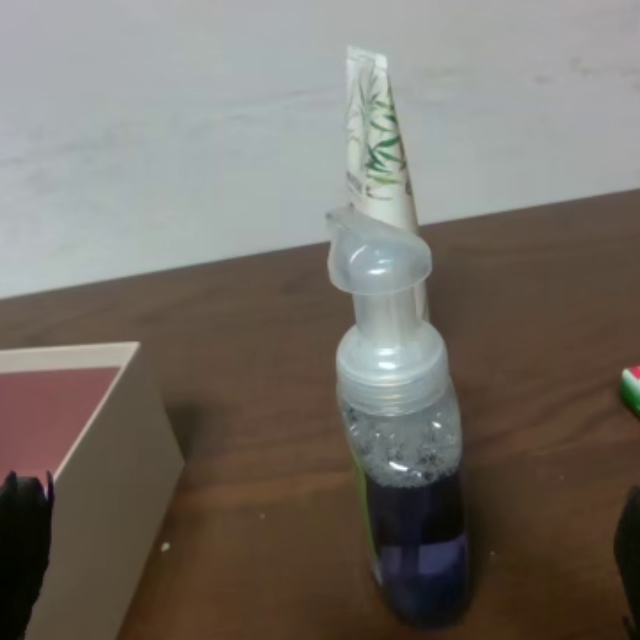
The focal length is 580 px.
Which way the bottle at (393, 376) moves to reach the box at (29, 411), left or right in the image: left.
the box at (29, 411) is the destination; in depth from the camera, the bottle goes farther
